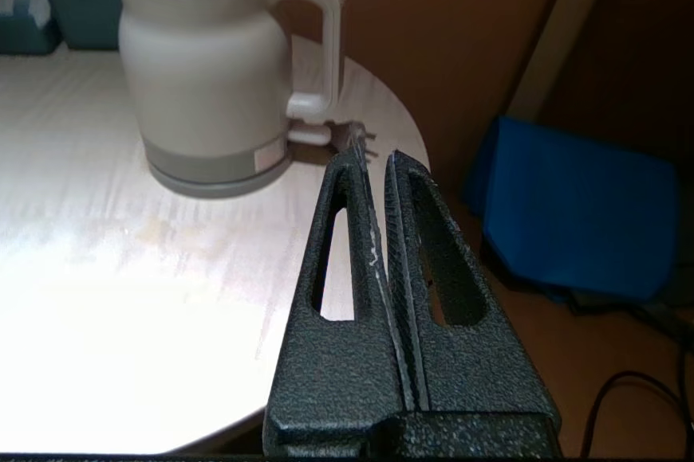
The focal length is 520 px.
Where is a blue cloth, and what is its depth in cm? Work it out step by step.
Location: (528, 183)
Endpoints: (552, 285), (591, 141)
Apparent size = sqrt((591 - 552)^2 + (285 - 141)^2) = 149 px
Physical size: about 21.9 cm
Depth = focal length * physical size / apparent size = 520 * 21.9 / 149 = 76.4 cm
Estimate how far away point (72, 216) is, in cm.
39.4
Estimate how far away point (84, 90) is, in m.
0.526
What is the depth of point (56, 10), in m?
0.595
